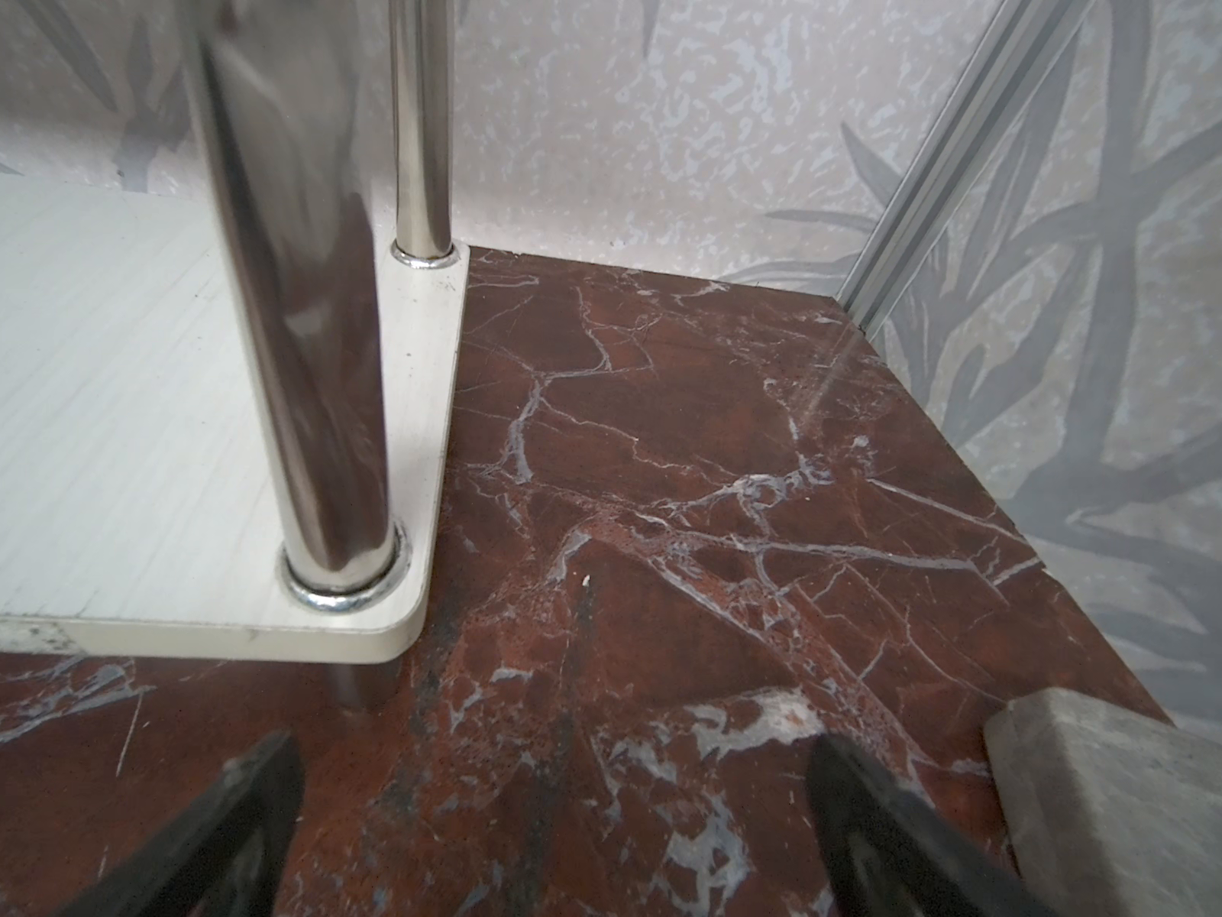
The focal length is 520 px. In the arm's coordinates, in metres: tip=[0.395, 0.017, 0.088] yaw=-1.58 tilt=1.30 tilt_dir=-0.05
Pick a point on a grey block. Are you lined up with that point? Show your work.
Grey block: at (1140, 813)
Where the gripper would land, going straight down: (512, 868)
Error right in the image ≈ 0.183 m
Error up in the image ≈ 0.013 m
Image right, in the arm's axes = (cos(yaw), sin(yaw)) = (cos(-1.58), sin(-1.58)) = (-0.009, -1.000)
Image up, in the arm's axes = (-sin(yaw), cos(yaw)) = (1.000, -0.009)
Move = error right * image right + error up * image up = 0.183 * (-0.009, -1.000) + 0.013 * (1.000, -0.009) = (0.011, -0.183) m
New position = tip + move = (0.395, 0.017) + (0.011, -0.183) = (0.406, -0.166) m
Distance to move = sqrt(0.011^2 + (-0.183)^2) = 0.183 m
Lined up (within 0.02 m)? 0.183 >= 0.02, so no
